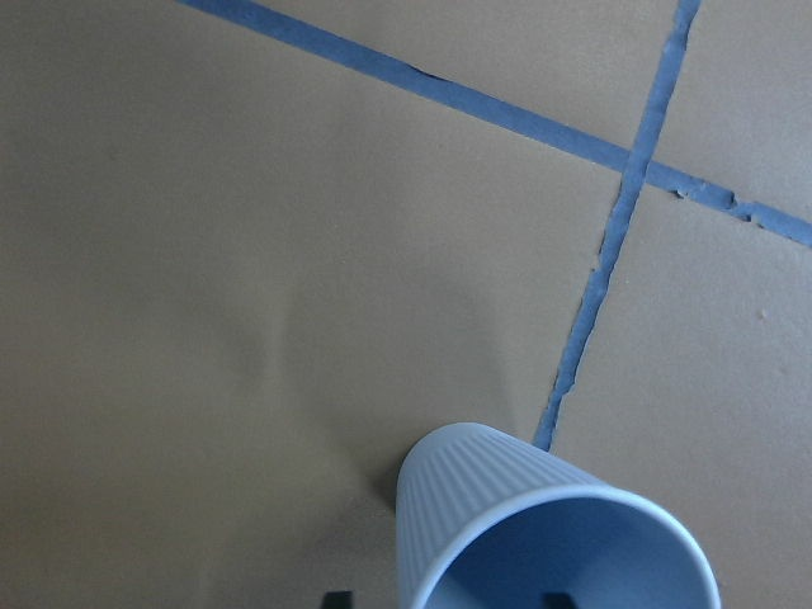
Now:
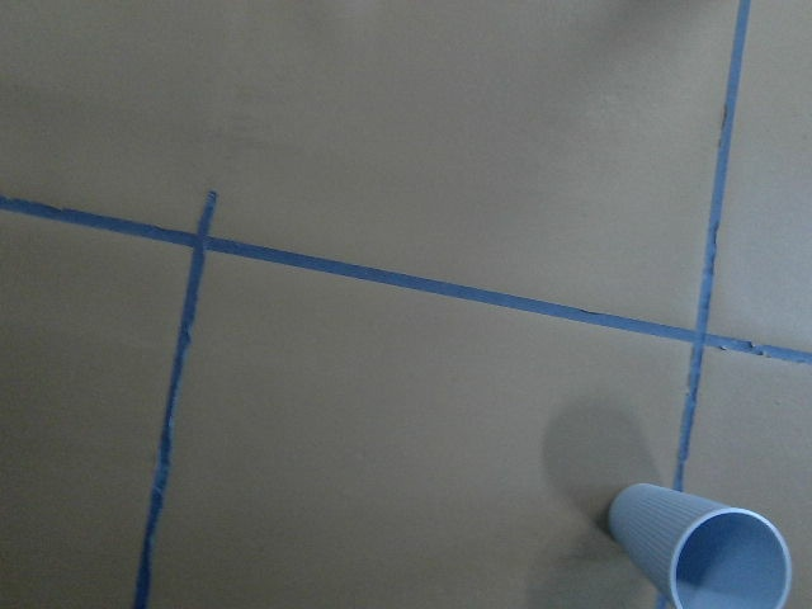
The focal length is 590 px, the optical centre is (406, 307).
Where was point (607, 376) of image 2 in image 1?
[440, 206]
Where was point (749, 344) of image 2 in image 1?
[729, 197]
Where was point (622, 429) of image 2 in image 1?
[455, 315]
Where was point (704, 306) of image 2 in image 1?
[657, 106]
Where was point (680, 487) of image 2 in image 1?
[548, 443]
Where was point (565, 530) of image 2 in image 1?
[310, 490]
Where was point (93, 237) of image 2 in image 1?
out of view
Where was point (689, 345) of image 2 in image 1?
[615, 177]
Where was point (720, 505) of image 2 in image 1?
[586, 482]
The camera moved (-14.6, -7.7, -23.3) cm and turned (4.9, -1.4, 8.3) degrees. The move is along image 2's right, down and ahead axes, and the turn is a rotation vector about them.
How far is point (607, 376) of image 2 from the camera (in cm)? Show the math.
In image 1: (440, 206)
Lens distortion: small
Corrected for the turn = (440, 206) rotated by (-4.9, 1.4, -8.3) degrees = (443, 252)
Shift in x = 443 - 607 = -164 px
Pixels from centre = 443 - 406 = 37 px
Depth = (focal length · move right - pixels from centre · move ahead) / shift = (590 · (-14.6) - 37 · (-23.3)) / (-164) = (-8614 - (-862.1)) / (-164) = -7751.9 / (-164) = 47.3 cm
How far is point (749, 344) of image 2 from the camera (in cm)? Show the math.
In image 1: (729, 197)
Lens distortion: small
Corrected for the turn = (729, 197) rotated by (-4.9, 1.4, -8.3) degrees = (727, 201)
Shift in y = 201 - 344 = -143 px
Pixels from centre = 201 - 307 = -106 px
Depth = (focal length · move down - pixels from centre · move ahead) / shift = (590 · (-7.7) - (-106) · (-23.3)) / (-143) = (-4543 - 2469.8) / (-143) = -7012.8 / (-143) = 49.0 cm
